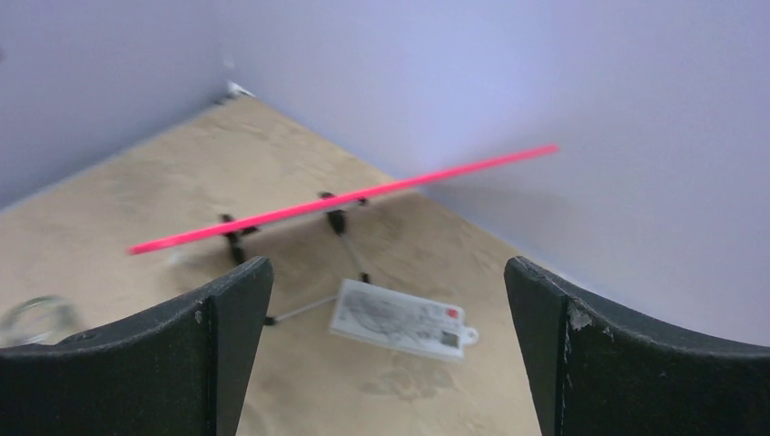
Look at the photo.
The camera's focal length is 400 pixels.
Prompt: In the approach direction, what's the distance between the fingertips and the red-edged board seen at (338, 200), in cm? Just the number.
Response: 12.3

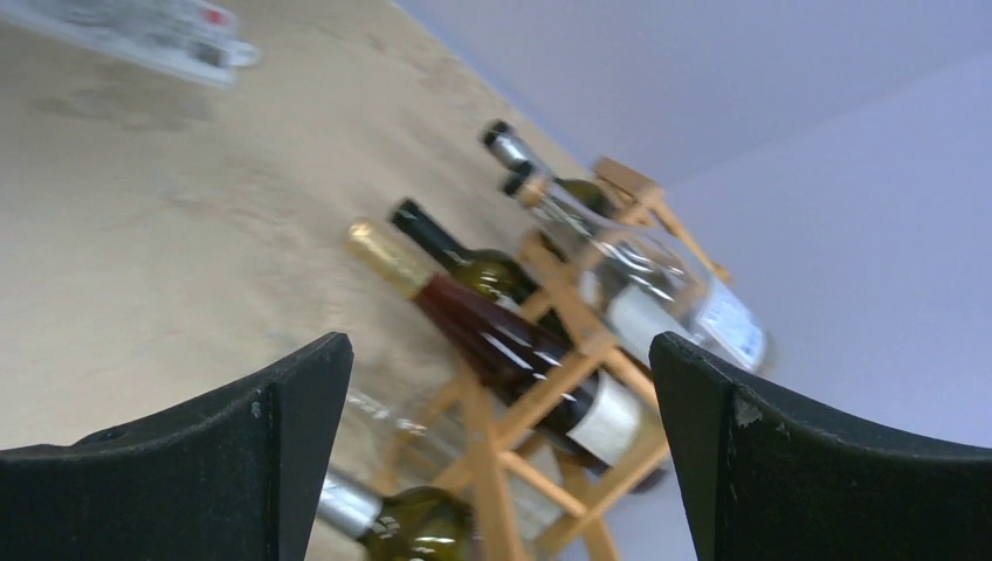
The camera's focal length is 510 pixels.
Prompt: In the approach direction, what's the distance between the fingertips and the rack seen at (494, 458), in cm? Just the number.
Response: 3.5

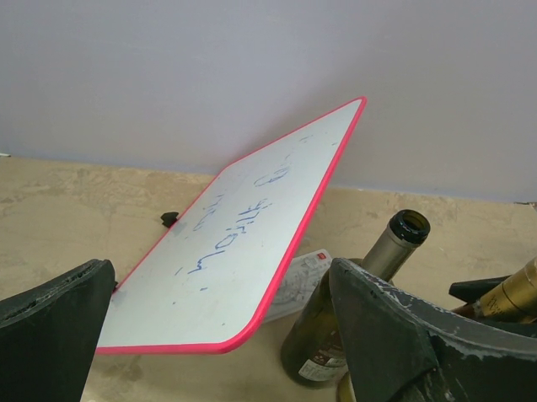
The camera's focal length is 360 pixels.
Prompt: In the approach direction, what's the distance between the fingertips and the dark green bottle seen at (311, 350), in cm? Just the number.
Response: 6.7

